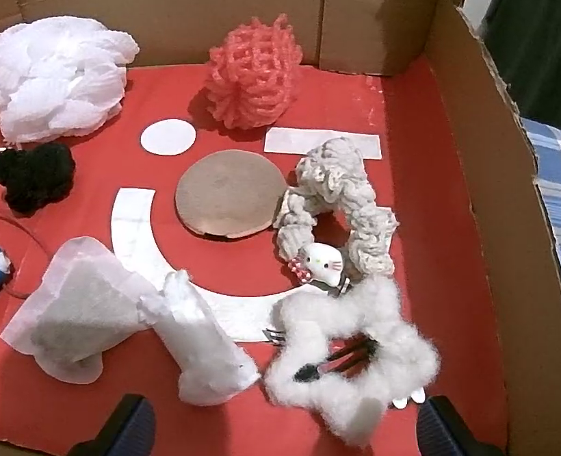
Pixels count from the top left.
**Question:** How much distance separates the camera from the fluffy white star clip at pixel [356, 374]? I need it in cm. Answer in JSON.
**Answer:** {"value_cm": 14.9}

**Question:** Between the crumpled white wad at pixel [204, 347] and the spot at pixel [14, 38], what's closest to the camera? Answer in JSON.
**Answer:** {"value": "crumpled white wad at pixel [204, 347]"}

**Question:** Camera-to-coral pouf at pixel [253, 77] range? I need it in cm. Answer in JSON.
**Answer:** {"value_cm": 19.5}

**Question:** Give me the depth of the spot at pixel [462, 105]. I need it in cm. Answer in JSON.
**Answer:** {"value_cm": 18.7}

**Question:** By what amount is the spot at pixel [351, 70] deeper than the cream scrunchie at pixel [347, 204]? I need it in cm. Answer in JSON.
**Answer:** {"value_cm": 10.9}

**Question:** So how far away from us is the spot at pixel [80, 316] in this picture? I need it in cm. Answer in JSON.
**Answer:** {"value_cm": 15.2}

**Question:** How far from the camera would you say the spot at pixel [388, 293] is? I need it in cm. Answer in JSON.
**Answer:** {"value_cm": 15.4}

**Question:** Find the distance between the spot at pixel [209, 387] and the camera. I need it in cm. Answer in JSON.
**Answer:** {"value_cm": 13.3}

